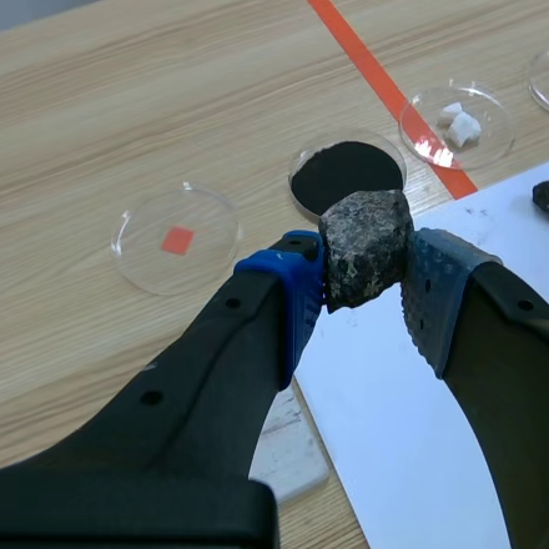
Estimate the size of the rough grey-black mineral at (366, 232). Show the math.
True size ≈ 3.3 cm
Opposite edges: (362, 191), (373, 298)
Apparent size = √((373 − 362)² + (298 − 191)²) = 108 px
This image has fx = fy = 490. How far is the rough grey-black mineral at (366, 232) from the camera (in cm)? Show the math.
Depth = focal length × true size ÷ apparent size = 490 × 3.3 ÷ 108 = 15.0 cm
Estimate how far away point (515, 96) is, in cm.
39.8
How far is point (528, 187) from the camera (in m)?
0.35
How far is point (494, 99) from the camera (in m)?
0.40
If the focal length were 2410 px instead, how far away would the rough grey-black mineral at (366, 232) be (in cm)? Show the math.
Depth = focal length × true size ÷ apparent size = 2410 × 3.3 ÷ 108 = 73.6 cm
